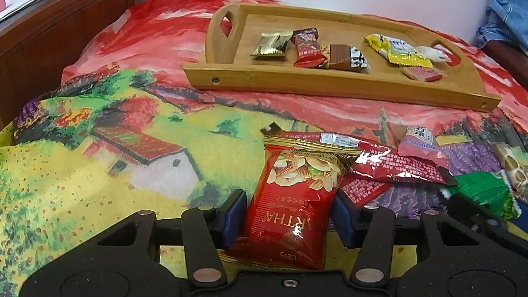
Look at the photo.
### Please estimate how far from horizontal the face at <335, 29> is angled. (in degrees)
2 degrees

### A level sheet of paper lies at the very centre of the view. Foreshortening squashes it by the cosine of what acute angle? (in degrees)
44 degrees

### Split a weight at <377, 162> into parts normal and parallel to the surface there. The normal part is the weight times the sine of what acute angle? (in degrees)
61 degrees

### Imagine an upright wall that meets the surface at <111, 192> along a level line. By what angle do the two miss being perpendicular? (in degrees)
0 degrees

